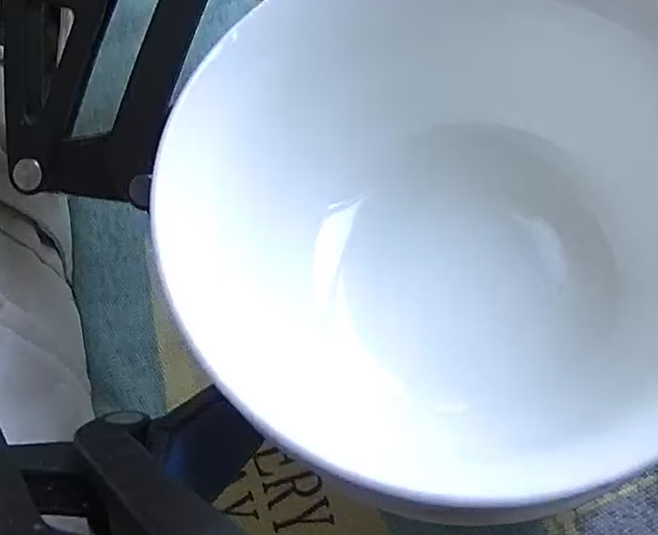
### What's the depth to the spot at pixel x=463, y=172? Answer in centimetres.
About 14.3 cm

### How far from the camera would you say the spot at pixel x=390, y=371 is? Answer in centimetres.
About 13.2 cm

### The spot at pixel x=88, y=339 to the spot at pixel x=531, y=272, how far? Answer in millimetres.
About 140 mm

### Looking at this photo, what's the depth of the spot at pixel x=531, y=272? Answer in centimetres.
About 13.6 cm

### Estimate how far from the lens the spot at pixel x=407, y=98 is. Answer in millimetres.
About 139 mm

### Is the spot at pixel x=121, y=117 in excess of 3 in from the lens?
Yes

